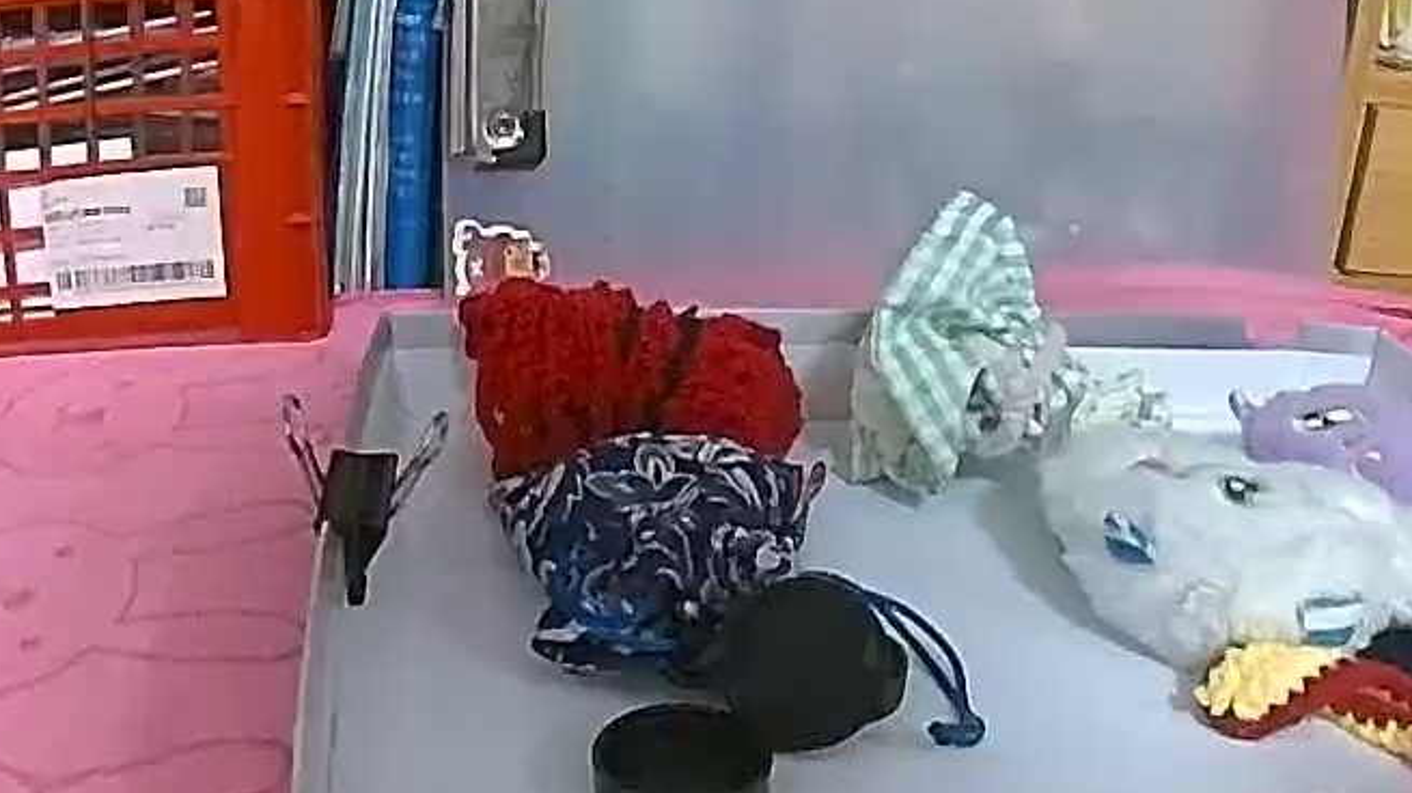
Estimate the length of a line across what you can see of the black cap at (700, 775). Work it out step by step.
Physical size ≈ 3.4 cm
Edges: (591, 775), (770, 775)
Size in pixels = 770 − 591 = 179 px
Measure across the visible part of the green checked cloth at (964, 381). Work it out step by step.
Physical size ≈ 6.6 cm
Edges: (850, 477), (1042, 318)
Size in pixels = √((1042 − 850)² + (477 − 318)²) = 249 px
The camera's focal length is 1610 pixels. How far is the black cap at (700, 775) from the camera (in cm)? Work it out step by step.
Depth = focal length × physical size ÷ size in pixels = 1610 × 3.4 ÷ 179 = 30.6 cm
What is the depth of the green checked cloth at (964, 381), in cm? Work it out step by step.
Depth = focal length × physical size ÷ size in pixels = 1610 × 6.6 ÷ 249 = 42.7 cm
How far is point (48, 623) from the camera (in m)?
0.331
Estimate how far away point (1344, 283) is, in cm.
62.8
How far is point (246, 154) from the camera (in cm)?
45.8
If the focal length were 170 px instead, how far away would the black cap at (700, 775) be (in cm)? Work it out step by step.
Depth = focal length × physical size ÷ size in pixels = 170 × 3.4 ÷ 179 = 3.2 cm
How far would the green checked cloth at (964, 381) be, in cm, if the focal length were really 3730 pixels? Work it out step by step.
Depth = focal length × physical size ÷ size in pixels = 3730 × 6.6 ÷ 249 = 98.9 cm
